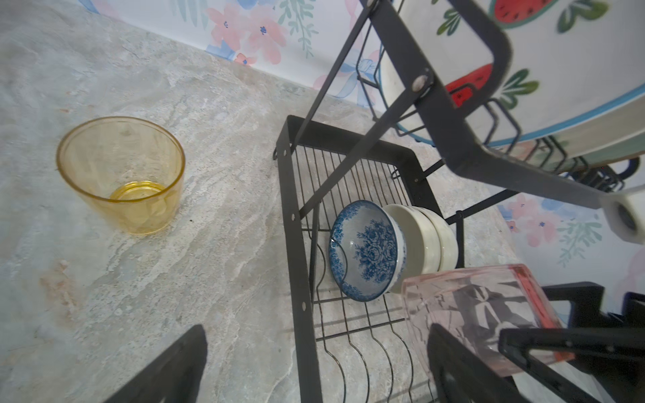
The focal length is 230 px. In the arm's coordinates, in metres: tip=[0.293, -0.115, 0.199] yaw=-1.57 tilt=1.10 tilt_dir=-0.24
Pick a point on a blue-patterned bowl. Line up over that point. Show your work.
Blue-patterned bowl: pixel (366, 249)
Where the gripper would land: (238, 355)
Offset right in the image ≈ 0.151 m
Offset up in the image ≈ 0.123 m
Image right, in the arm's axes = (cos(yaw), sin(yaw)) = (cos(-1.57), sin(-1.57)) = (0.001, -1.000)
Image up, in the arm's axes = (-sin(yaw), cos(yaw)) = (1.000, 0.001)
Move = offset right × image right + offset up × image up = 0.151 × (0.001, -1.000) + 0.123 × (1.000, 0.001) = (0.123, -0.151) m
Goal = tip + move = (0.293, -0.115) + (0.123, -0.151) = (0.416, -0.266) m
Length of the move = √(0.123² + (-0.151)²) = 0.195 m
Lined up to begin with (within 0.02 m)? 0.195 ≥ 0.02, so no
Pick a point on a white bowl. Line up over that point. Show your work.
White bowl: pixel (427, 241)
Where the gripper would land: (238, 355)
Offset right in the image ≈ 0.178 m
Offset up in the image ≈ 0.104 m
Image right, in the arm's axes = (cos(yaw), sin(yaw)) = (cos(-1.57), sin(-1.57)) = (0.001, -1.000)
Image up, in the arm's axes = (-sin(yaw), cos(yaw)) = (1.000, 0.001)
Move = offset right × image right + offset up × image up = 0.178 × (0.001, -1.000) + 0.104 × (1.000, 0.001) = (0.104, -0.178) m
Goal = tip + move = (0.293, -0.115) + (0.104, -0.178) = (0.397, -0.293) m
Length of the move = √(0.104² + (-0.178)²) = 0.206 m
Lined up to begin with (within 0.02 m)? 0.206 ≥ 0.02, so no
